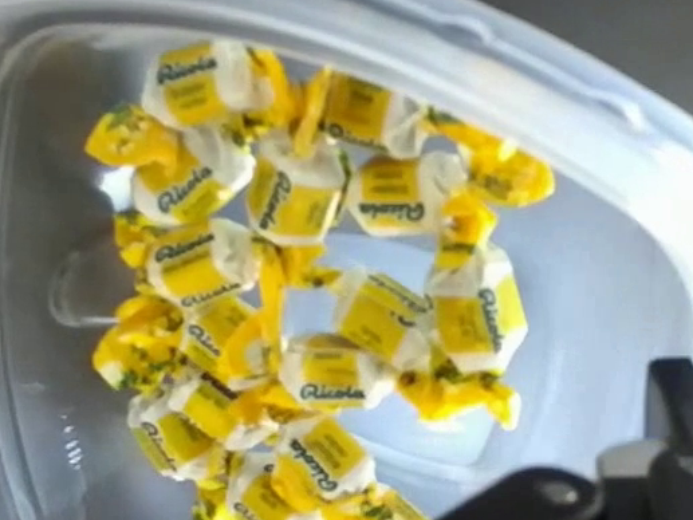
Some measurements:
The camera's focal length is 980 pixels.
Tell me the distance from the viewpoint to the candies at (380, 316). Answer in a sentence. Judging by eye, the candies at (380, 316) are 8.5 inches from the camera.
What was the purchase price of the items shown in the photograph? The purchase price cannot be determined from the photograph.
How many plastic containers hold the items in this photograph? One plastic container holds the items.
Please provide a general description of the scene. A translucent plastic container holds a number of individually wrapped sweets in yellow and white wrappers bearing dark lettering. The sweets are gathered mainly toward the left and centre of the container, leaving the right side largely empty. Dark parts, apparently belonging to a gripper, are visible at the lower right edge.
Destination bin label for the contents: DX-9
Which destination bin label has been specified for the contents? The specified destination bin label is DX-9.
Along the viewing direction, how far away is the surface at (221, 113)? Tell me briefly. The scene depth at the surface at (221, 113) is 7.8 inches.
